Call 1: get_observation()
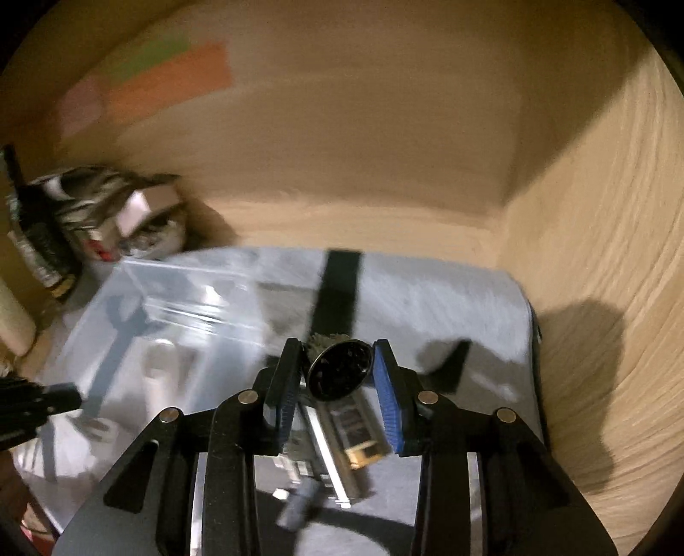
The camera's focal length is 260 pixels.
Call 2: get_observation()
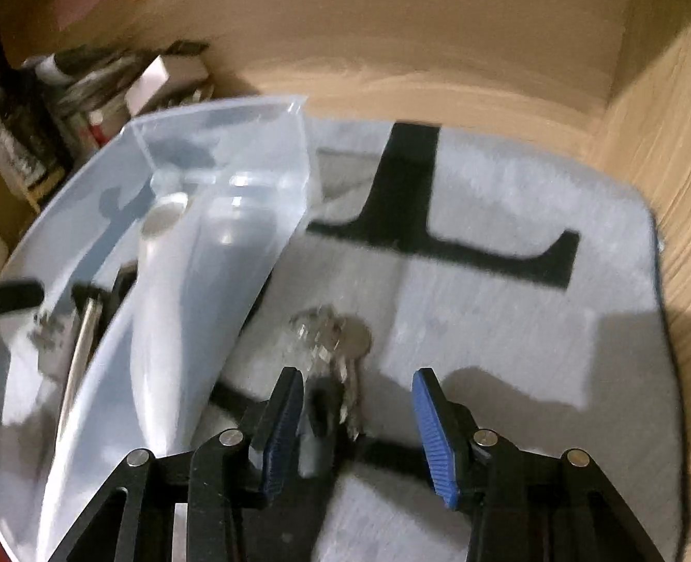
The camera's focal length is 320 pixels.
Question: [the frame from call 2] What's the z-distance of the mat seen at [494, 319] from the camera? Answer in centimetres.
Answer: 14.8 centimetres

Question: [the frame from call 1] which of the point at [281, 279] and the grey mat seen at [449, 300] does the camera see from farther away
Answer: The point at [281, 279]

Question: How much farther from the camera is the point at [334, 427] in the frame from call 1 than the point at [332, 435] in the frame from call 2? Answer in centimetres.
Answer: 4.4 centimetres

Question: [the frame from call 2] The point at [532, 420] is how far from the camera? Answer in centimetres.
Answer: 11.5 centimetres

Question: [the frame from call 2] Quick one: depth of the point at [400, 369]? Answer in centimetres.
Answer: 13.8 centimetres

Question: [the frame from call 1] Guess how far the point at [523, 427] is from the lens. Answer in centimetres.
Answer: 5.6 centimetres

